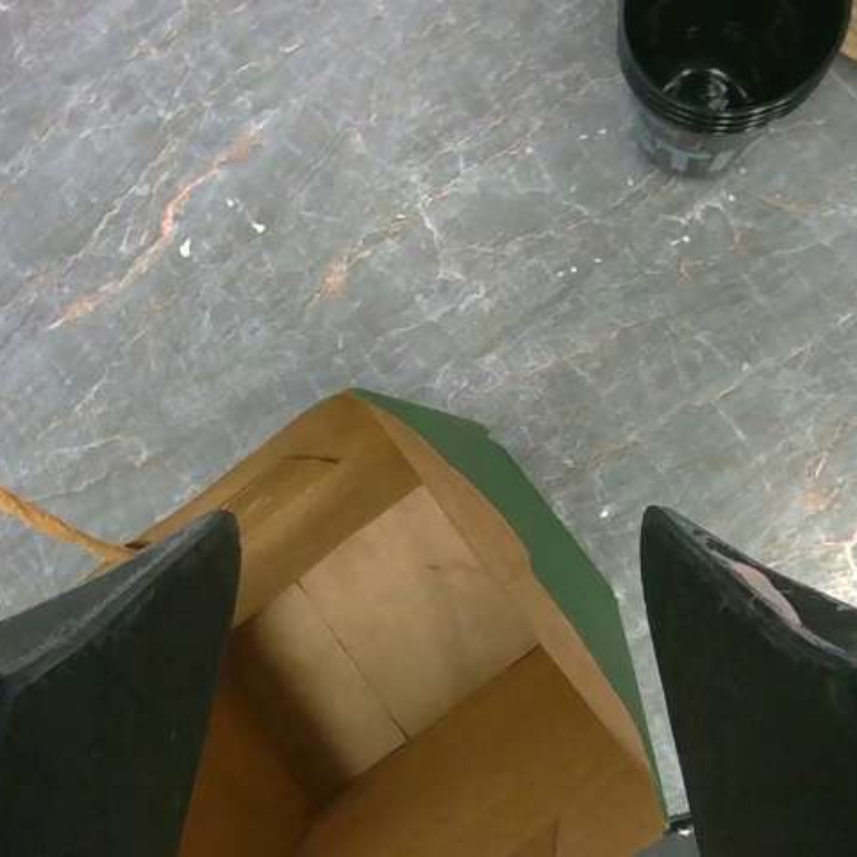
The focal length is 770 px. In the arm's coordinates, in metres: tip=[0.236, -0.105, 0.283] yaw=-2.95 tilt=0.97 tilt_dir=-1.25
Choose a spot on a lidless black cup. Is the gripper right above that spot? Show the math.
Lidless black cup: pixel (725, 61)
Going straight down, the gripper lands at: (525, 505)
Offset right in the image ≈ 0.102 m
Offset up in the image ≈ 0.220 m
Image right, in the arm's axes = (cos(yaw), sin(yaw)) = (cos(-2.95), sin(-2.95)) = (-0.982, -0.190)
Image up, in the arm's axes = (-sin(yaw), cos(yaw)) = (0.190, -0.982)
Move = offset right × image right + offset up × image up = 0.102 × (-0.982, -0.190) + 0.220 × (0.190, -0.982) = (-0.058, -0.235) m
New position = tip + move = (0.236, -0.105) + (-0.058, -0.235) = (0.178, -0.340) m
Length of the move = √((-0.058)² + (-0.235)²) = 0.242 m
Lined up (within 0.02 m)? 0.242 ≥ 0.02, so no
